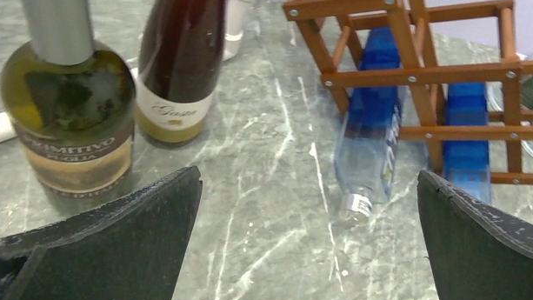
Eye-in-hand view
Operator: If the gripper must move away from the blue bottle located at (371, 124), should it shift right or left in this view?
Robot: Left
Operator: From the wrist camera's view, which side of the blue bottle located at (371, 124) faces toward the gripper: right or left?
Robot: Left
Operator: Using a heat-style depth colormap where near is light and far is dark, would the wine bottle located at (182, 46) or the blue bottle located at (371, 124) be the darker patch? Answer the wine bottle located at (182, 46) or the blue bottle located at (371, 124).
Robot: The blue bottle
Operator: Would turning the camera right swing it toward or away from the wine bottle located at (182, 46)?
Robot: Away from
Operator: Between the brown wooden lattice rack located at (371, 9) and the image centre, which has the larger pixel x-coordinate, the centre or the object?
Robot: The object
